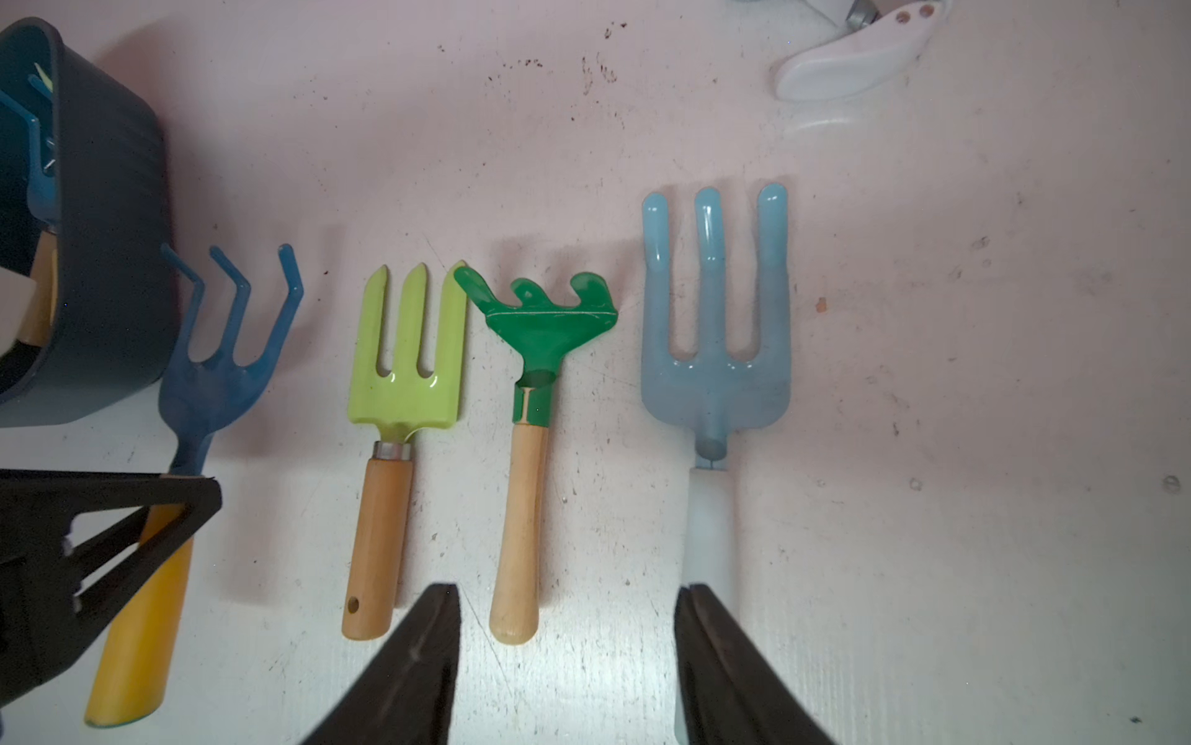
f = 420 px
(1) Does the pale wooden handle at (374, 572) measure wider than 4 cm across? Answer yes or no.
Solution: no
(2) The pale wooden handle at (374, 572) and the pale blue hand fork at (717, 394): distance in centimeters?
Solution: 18.3
